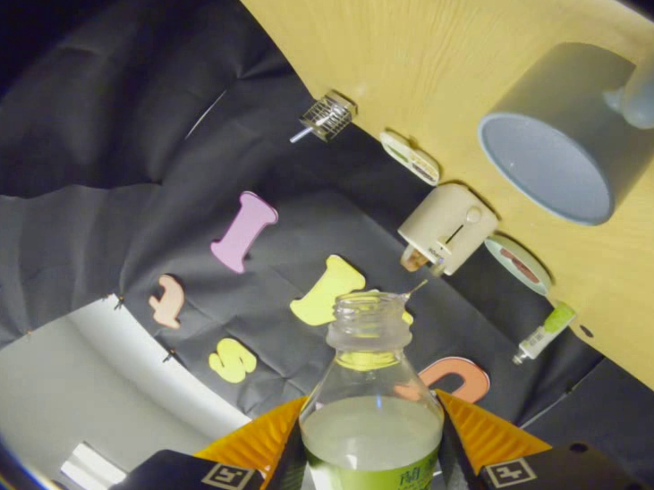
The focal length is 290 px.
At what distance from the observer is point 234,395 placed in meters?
1.098

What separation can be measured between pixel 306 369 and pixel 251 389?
1.078ft

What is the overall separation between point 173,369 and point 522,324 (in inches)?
65.15

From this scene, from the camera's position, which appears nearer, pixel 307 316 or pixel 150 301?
pixel 307 316

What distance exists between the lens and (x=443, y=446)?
8.3 centimetres

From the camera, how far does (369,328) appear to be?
104 mm

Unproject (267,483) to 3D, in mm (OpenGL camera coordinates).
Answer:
(-24, -83, -58)

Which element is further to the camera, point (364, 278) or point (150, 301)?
point (150, 301)

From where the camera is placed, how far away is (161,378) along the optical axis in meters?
1.329

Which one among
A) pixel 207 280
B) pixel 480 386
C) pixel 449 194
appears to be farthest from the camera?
pixel 207 280

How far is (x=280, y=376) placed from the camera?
1.005 meters

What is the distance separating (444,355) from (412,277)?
1.067ft

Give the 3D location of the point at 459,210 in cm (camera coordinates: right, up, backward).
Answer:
(22.4, 7.3, -45.8)

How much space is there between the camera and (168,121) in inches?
29.38

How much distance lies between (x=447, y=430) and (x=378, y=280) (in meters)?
0.763

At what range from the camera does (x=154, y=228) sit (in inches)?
40.37

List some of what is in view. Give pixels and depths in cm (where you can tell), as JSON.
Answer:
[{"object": "grey-blue cup", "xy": [576, 133]}, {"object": "small green-capped tube", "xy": [546, 330], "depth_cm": 50.8}, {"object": "cream toaster-like box", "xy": [445, 227], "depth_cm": 46.8}, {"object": "uncapped clear bottle", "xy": [373, 434]}]

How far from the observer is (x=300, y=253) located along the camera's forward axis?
34.91 inches
